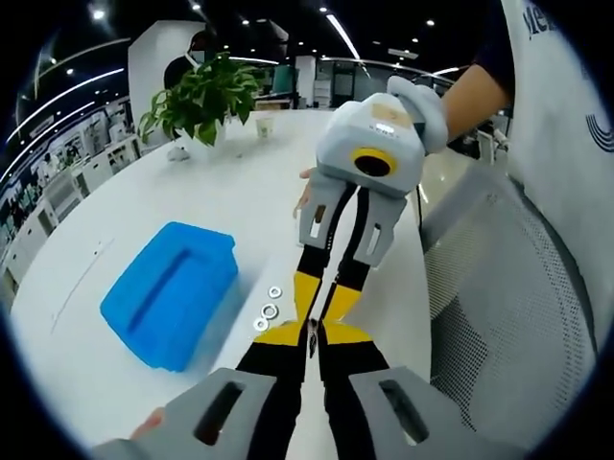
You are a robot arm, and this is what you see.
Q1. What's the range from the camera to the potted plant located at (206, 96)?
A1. 15.0 in

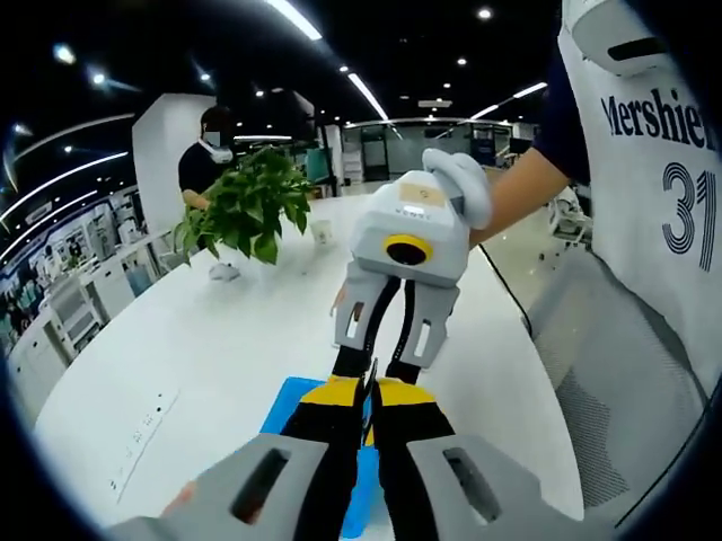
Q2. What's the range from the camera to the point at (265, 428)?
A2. 7.5 in

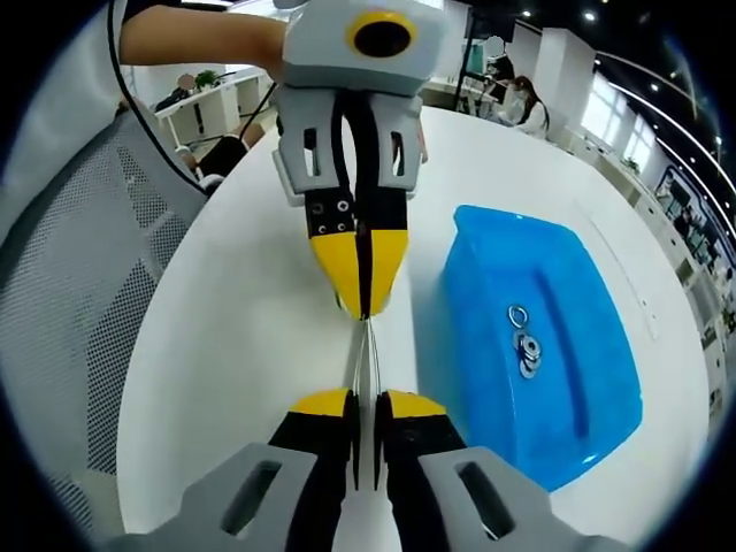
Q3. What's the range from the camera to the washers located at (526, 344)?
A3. 5.5 in

